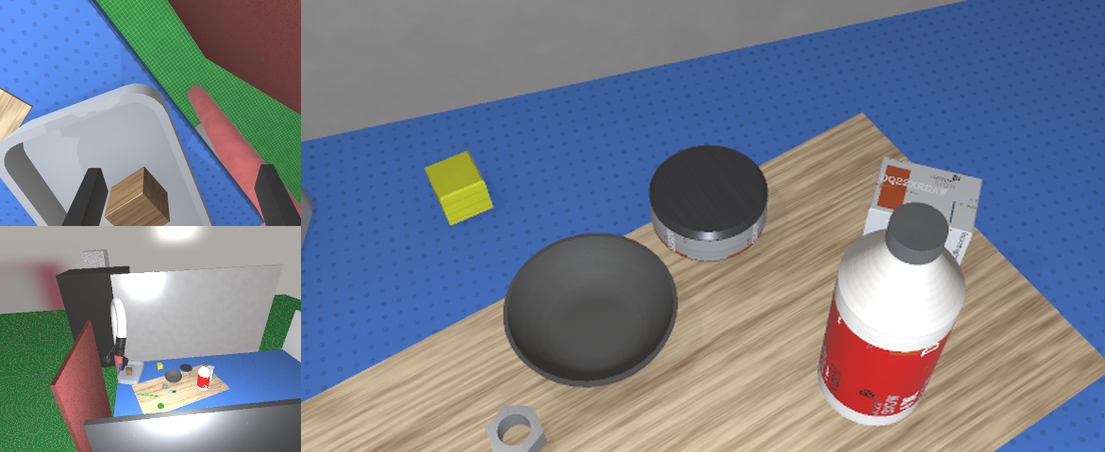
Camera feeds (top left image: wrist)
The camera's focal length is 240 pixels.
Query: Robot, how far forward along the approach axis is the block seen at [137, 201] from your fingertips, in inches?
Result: 1.2
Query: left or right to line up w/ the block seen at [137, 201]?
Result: left
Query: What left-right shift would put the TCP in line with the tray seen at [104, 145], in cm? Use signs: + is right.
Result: -6.9
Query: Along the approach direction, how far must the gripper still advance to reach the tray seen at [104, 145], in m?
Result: 0.075
